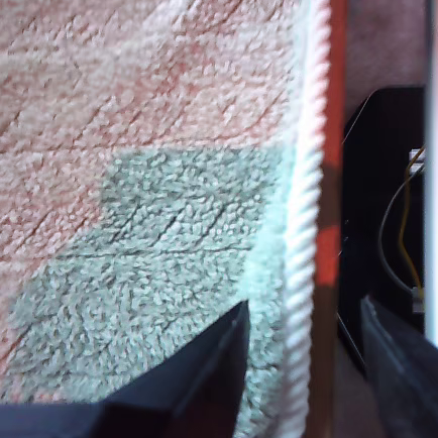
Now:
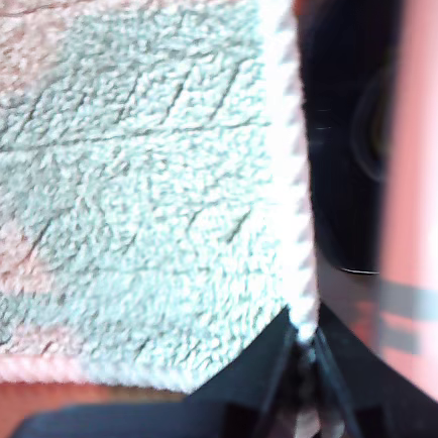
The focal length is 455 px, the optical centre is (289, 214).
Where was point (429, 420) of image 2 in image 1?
on the gripper
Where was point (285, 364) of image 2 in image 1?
on the gripper
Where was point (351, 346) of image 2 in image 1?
on the gripper
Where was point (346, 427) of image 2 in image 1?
on the gripper
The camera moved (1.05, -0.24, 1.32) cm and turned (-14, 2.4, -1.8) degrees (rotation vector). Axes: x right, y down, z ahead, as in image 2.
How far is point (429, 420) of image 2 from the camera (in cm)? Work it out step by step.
Match in image 1: it moves with the camera, so can't triangulate
Depth ≈ 5.4 cm
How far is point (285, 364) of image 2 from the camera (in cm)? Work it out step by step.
Match in image 1: it moves with the camera, so can't triangulate
Depth ≈ 9.6 cm
